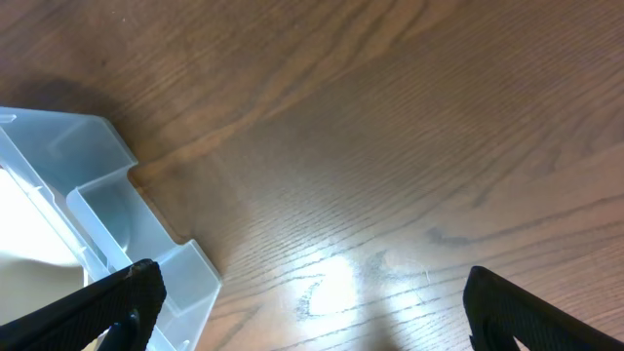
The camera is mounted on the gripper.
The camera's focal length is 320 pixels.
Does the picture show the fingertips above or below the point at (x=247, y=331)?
above
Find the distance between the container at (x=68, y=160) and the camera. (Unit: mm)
276
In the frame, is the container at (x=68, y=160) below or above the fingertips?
above
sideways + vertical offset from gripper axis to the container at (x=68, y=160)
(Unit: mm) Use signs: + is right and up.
[-213, -32]
